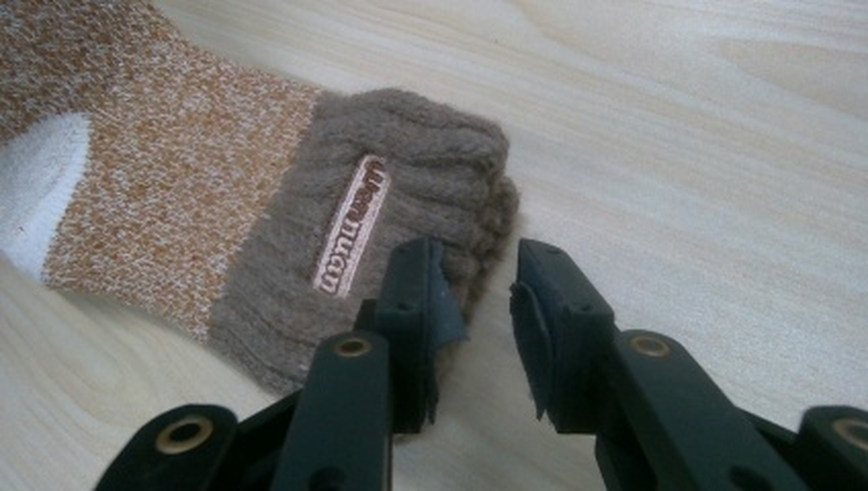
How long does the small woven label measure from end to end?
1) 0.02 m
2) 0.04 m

2

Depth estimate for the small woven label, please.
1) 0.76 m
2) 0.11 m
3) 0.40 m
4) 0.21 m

2

